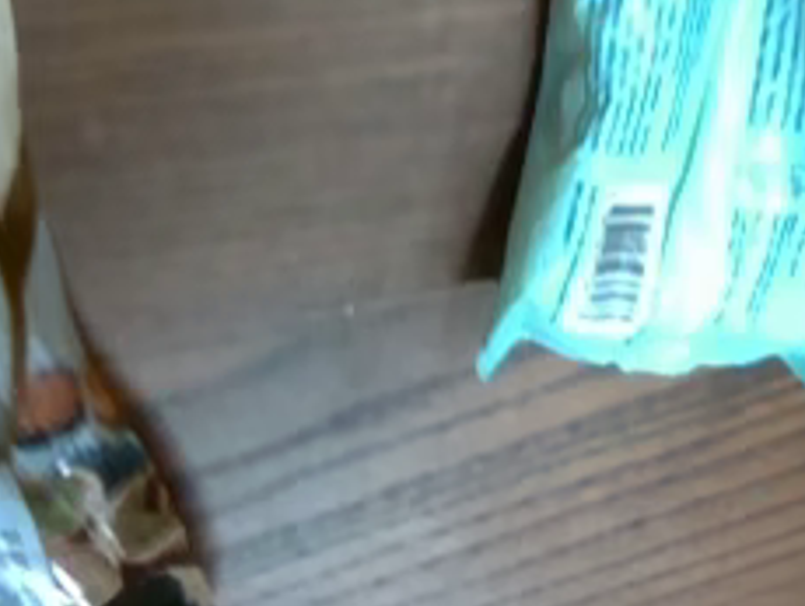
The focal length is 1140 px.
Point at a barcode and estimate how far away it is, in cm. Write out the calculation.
Position in the image: (628, 253)
Edge pixels: (603, 330), (641, 203)
Size in pixels = √((641 − 603)² + (330 − 203)²) = 133 px
True size ≈ 2.5 cm
Depth = focal length × true size ÷ size in pixels = 1140 × 2.5 ÷ 133 = 21.4 cm
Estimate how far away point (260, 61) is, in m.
0.211
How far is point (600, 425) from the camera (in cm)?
25.2
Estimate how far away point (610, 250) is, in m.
0.205
